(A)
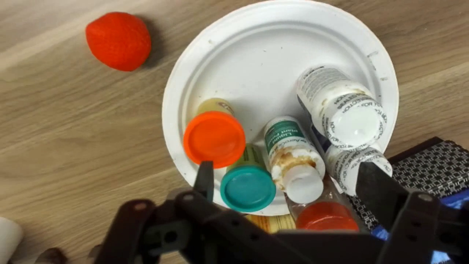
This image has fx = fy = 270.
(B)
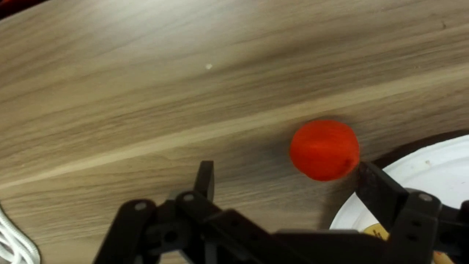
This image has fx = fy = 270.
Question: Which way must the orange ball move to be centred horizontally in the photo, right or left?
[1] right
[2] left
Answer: 2

